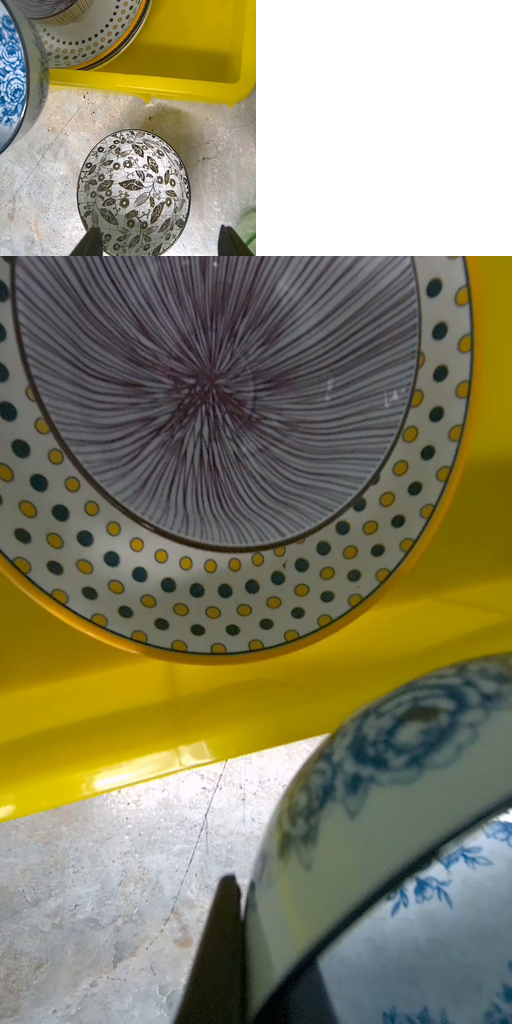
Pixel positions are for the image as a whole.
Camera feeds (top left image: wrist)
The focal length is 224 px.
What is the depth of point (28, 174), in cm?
31.1
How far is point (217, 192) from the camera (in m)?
0.259
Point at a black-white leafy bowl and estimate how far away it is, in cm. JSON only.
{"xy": [133, 191], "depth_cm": 26.9}
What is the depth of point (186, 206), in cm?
20.9
